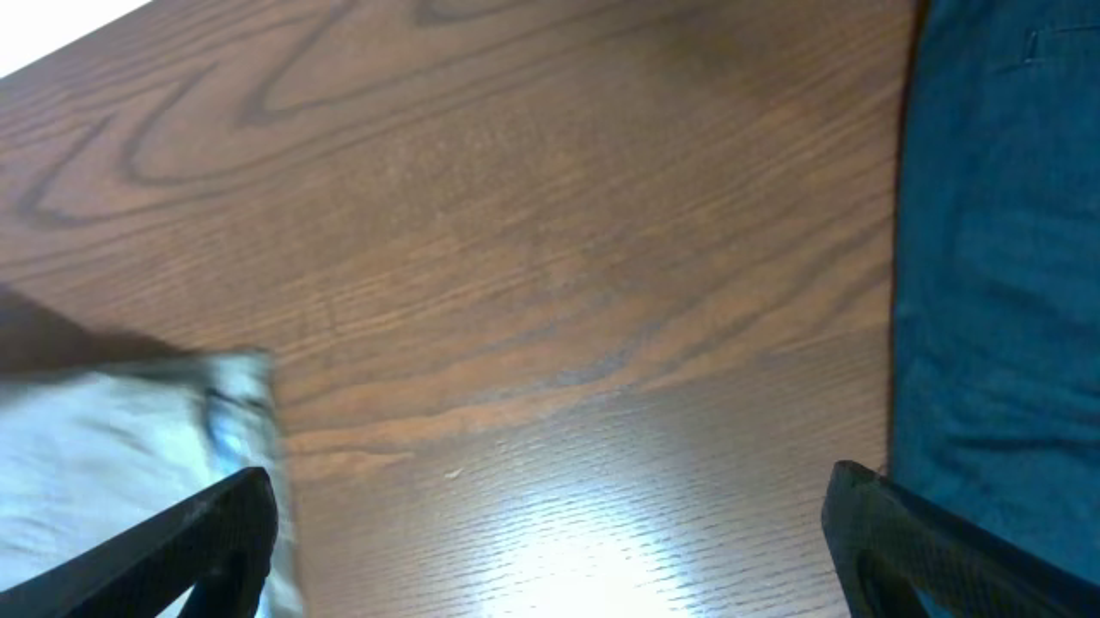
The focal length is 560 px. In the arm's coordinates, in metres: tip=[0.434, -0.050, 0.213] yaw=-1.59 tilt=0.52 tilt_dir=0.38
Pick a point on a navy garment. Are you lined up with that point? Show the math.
Navy garment: at (994, 448)
Where the gripper would land: (632, 387)
Gap right in the picture ~ 0.170 m
Gap up in the picture ~ -0.024 m
Picture right, in the arm's axes = (cos(yaw), sin(yaw)) = (cos(-1.59), sin(-1.59)) = (-0.019, -1.000)
Picture up, in the arm's axes = (-sin(yaw), cos(yaw)) = (1.000, -0.019)
Move = gap right * picture right + gap up * picture up = 0.170 * (-0.019, -1.000) + (-0.024) * (1.000, -0.019) = (-0.027, -0.170) m
Target = tip + move = (0.434, -0.050) + (-0.027, -0.170) = (0.407, -0.220) m
Distance to move = sqrt((-0.027)**2 + (-0.170)**2) = 0.172 m
Lined up (within 0.02 m)? 0.172 >= 0.02, so no
